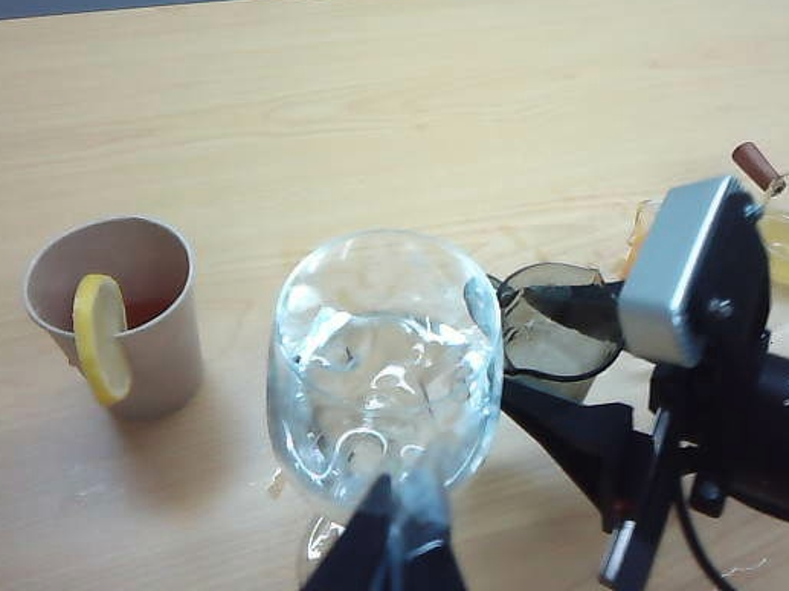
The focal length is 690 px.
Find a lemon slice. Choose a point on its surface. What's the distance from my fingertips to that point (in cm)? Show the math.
Where the fingertips would meet: pixel (398, 504), depth ≈ 9.5 cm
Lemon slice: pixel (98, 304), depth ≈ 29.3 cm
Ahead = object depth - fingertip depth = 29.3 - 9.5 = 19.8 cm
Right of the fingertips ≈ -14.6 cm
Down from the fingertips ≈ -0.5 cm
Straight-line distance = √(ahead² + right² + down²) = √(19.8² + (-14.6)² + (-0.5)²) = 24.6 cm
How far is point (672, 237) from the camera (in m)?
0.240
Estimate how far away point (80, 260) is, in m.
0.352
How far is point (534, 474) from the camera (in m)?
0.379
